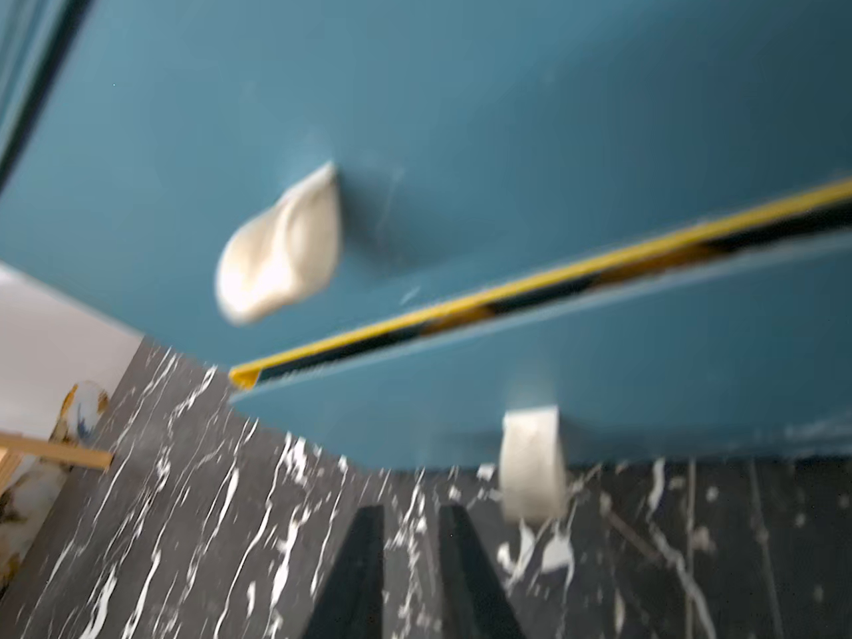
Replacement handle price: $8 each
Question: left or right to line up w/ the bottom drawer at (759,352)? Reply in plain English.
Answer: It's right for the bottom drawer at (759,352).

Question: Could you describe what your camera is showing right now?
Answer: You're looking at blue drawer fronts with cream-coloured handles, and a yellow-edged gap runs between two of them. Below is a dark floor with white streaks, and the dark tips of your gripper show at the bottom. At the left there is a pale wall and a piece of light wood.

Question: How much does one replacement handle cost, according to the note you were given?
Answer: One replacement handle costs $8.

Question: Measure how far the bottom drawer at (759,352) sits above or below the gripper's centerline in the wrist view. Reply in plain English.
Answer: Nudge it 0.04 m up.

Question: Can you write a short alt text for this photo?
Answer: Tilted close-up of blue drawer fronts with pale handles above a dark floor.

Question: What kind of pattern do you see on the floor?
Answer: White marble-like veins on dark grey

